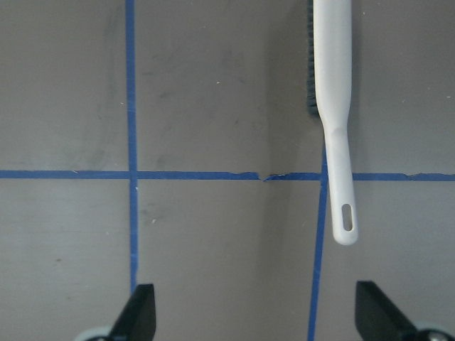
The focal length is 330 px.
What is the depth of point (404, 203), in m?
0.42
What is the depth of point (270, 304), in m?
0.44
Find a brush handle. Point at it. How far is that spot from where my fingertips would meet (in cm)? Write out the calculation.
Where the fingertips would meet: at (253, 290), depth ≈ 16.0 cm
Brush handle: at (343, 209), depth ≈ 36.0 cm
Ahead = object depth - fingertip depth = 36.0 - 16.0 = 20.0 cm
Right of the fingertips ≈ 11.4 cm
Down from the fingertips ≈ -1.7 cm
Total distance = √(ahead² + right² + down²) = √(20.0² + 11.4² + (-1.7)²) = 23.1 cm
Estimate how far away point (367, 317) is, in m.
0.13
